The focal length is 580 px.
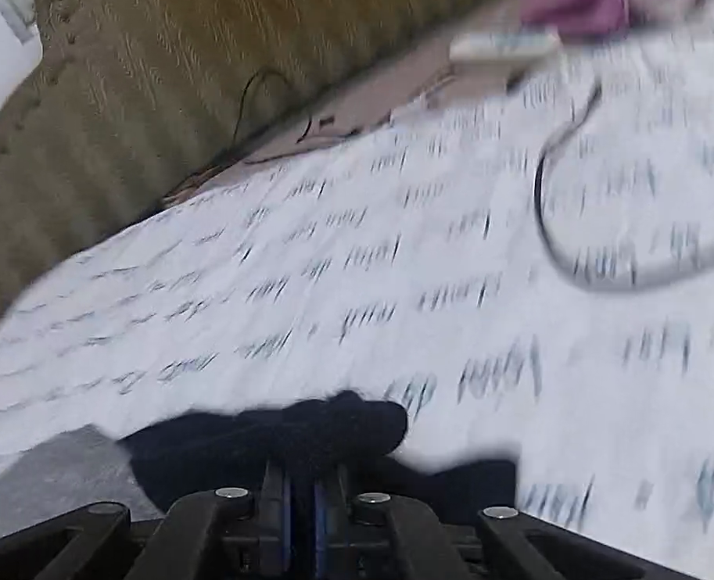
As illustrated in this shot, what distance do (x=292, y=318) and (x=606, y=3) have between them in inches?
24.88

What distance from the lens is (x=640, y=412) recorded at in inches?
7.34

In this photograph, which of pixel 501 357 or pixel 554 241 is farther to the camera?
pixel 554 241

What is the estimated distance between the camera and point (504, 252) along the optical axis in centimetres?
30.4

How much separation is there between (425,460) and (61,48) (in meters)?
0.93

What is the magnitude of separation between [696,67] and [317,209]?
33.2cm

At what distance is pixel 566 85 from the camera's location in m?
0.45

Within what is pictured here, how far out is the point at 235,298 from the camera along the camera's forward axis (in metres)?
0.41

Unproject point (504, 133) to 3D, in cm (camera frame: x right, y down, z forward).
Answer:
(11.5, -12.1, 43.0)

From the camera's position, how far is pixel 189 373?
36.1cm

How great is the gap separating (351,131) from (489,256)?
0.57 m

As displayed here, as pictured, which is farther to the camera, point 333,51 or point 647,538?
point 333,51

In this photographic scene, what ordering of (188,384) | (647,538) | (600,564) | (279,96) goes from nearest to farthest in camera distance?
(600,564) < (647,538) < (188,384) < (279,96)

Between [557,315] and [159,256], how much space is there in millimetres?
452

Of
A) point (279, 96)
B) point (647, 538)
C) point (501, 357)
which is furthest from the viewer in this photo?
point (279, 96)

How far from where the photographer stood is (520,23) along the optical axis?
0.80 meters

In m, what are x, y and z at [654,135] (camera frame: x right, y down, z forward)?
(0.188, -0.099, 0.325)

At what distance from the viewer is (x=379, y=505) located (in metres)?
0.10

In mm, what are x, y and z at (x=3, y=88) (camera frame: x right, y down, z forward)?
(-595, -362, 827)

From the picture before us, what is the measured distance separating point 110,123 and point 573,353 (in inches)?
34.77

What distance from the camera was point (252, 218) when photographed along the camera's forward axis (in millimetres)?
528

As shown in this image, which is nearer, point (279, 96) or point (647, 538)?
point (647, 538)

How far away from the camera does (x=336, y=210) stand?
17.94 inches
